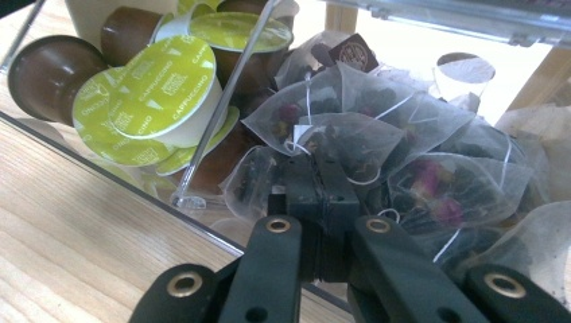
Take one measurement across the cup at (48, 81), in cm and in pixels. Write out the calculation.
Actual span ≈ 4.8 cm
Opposite edges: (29, 114), (75, 38)
Span in the image = √((75 - 29)² + (114 - 38)²) = 89 px
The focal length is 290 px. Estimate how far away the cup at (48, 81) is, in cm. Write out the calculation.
Depth = focal length · actual span / span in the image = 290 · 4.8 / 89 = 15.6 cm
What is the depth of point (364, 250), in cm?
6.3
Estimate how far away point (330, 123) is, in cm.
10.6
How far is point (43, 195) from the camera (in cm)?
20.6
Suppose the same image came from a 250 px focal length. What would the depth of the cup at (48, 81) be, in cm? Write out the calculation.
Depth = focal length · actual span / span in the image = 250 · 4.8 / 89 = 13.5 cm
